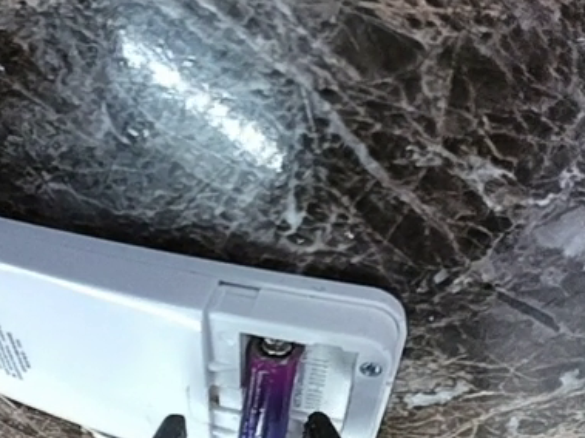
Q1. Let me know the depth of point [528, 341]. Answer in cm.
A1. It's roughly 10.1 cm from the lens.

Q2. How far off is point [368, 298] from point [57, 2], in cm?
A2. Roughly 7.7 cm.

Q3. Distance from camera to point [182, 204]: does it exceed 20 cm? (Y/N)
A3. N

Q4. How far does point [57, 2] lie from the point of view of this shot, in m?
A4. It's 0.081 m away.

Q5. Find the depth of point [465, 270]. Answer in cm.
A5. The camera is 9.4 cm from point [465, 270].

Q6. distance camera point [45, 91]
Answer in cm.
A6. Looks like 9.2 cm.

